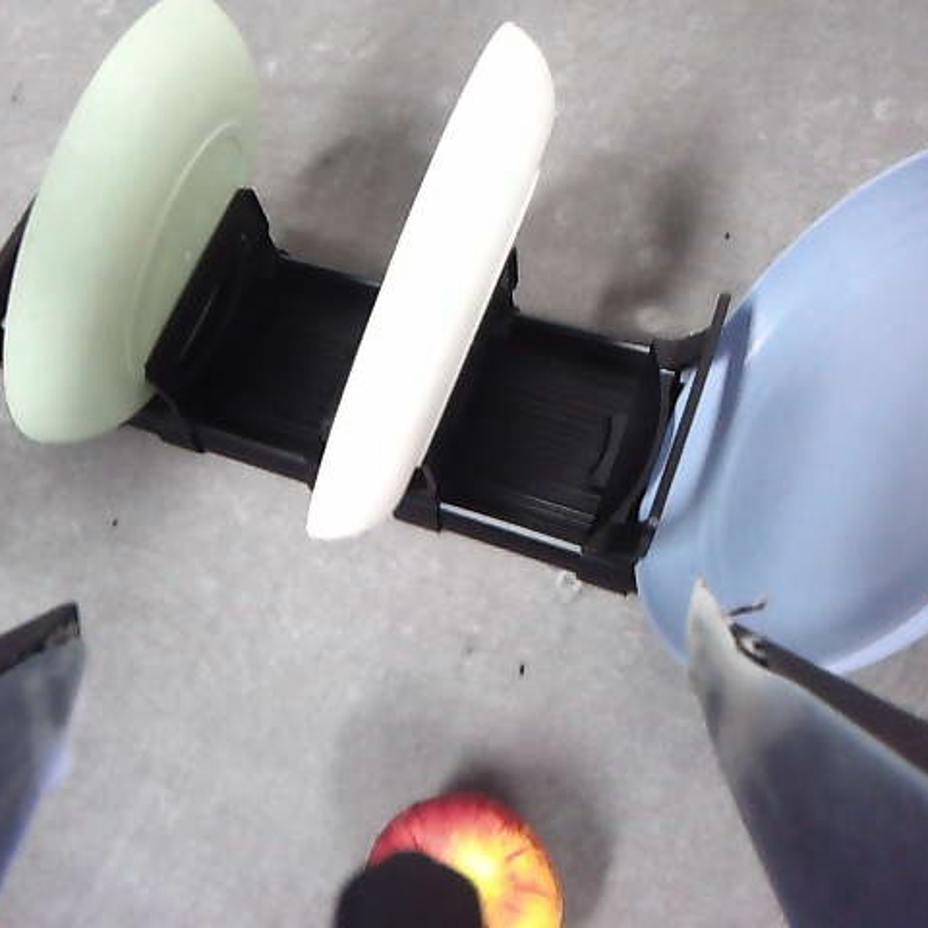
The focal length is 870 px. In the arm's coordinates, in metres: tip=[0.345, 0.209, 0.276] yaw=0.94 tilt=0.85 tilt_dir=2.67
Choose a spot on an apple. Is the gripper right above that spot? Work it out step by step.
Apple: pixel (497, 853)
Going straight down, the gripper lands at: (497, 801)
Gap right in the image ≈ 0.003 m
Gap up in the image ≈ -0.023 m
Image right, in the arm's axes = (cos(yaw), sin(yaw)) = (cos(0.94), sin(0.94)) = (0.590, 0.808)
Image up, in the arm's axes = (-sin(yaw), cos(yaw)) = (-0.808, 0.590)
Move = gap right * image right + gap up * image up = 0.003 * (0.590, 0.808) + (-0.023) * (-0.808, 0.590) = (0.020, -0.011) m
Target = tip + move = (0.345, 0.209) + (0.020, -0.011) = (0.365, 0.198) m
Length of the move = sqrt(0.020^2 + (-0.011)^2) = 0.023 m
Lined up (within 0.02 m)? 0.023 >= 0.02, so no
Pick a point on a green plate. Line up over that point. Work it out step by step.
Green plate: pixel (128, 213)
Going straight down, the gripper lands at: (497, 801)
Gap right in the image ≈ -0.112 m
Gap up in the image ≈ 0.179 m
Image right, in the arm's axes = (cos(yaw), sin(yaw)) = (cos(0.94), sin(0.94)) = (0.590, 0.808)
Image up, in the arm's axes = (-sin(yaw), cos(yaw)) = (-0.808, 0.590)
Move = gap right * image right + gap up * image up = -0.112 * (0.590, 0.808) + 0.179 * (-0.808, 0.590) = (-0.211, 0.015) m
Target = tip + move = (0.345, 0.209) + (-0.211, 0.015) = (0.134, 0.224) m
Length of the move = sqrt((-0.211)^2 + 0.015^2) = 0.212 m
Lined up before moving (within 0.02 m)? 0.212 >= 0.02, so no
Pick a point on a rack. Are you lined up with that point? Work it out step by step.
Rack: pixel (283, 366)
Going straight down, the gripper lands at: (497, 801)
Gap right in the image ≈ -0.100 m
Gap up in the image ≈ 0.206 m
Image right, in the arm's axes = (cos(yaw), sin(yaw)) = (cos(0.94), sin(0.94)) = (0.590, 0.808)
Image up, in the arm's axes = (-sin(yaw), cos(yaw)) = (-0.808, 0.590)
Move = gap right * image right + gap up * image up = -0.100 * (0.590, 0.808) + 0.206 * (-0.808, 0.590) = (-0.225, 0.041) m
Target = tip + move = (0.345, 0.209) + (-0.225, 0.041) = (0.120, 0.250) m
Length of the move = sqrt((-0.225)^2 + 0.041^2) = 0.229 m
Lined up (within 0.02 m)? 0.229 >= 0.02, so no
